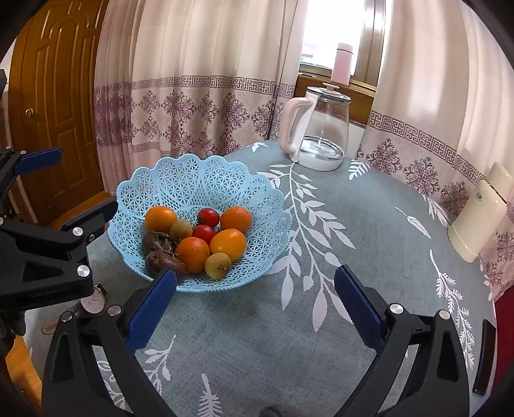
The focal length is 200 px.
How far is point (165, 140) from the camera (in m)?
0.93
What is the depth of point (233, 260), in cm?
21.6
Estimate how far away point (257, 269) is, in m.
0.19
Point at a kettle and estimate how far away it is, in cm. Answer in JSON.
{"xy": [313, 132], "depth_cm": 43.1}
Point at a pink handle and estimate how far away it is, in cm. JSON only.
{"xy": [286, 120], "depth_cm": 38.1}
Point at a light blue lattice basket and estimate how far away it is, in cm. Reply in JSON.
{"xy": [186, 184], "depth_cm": 29.1}
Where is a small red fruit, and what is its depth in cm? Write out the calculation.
Position in the image: (204, 232)
Opposite edges: (194, 227), (212, 237)
Size in pixels = √((212 - 194)² + (237 - 227)²) = 21 px
True size ≈ 2.4 cm
Depth = focal length · true size / size in pixels = 200 · 2.4 / 21 = 22.9 cm
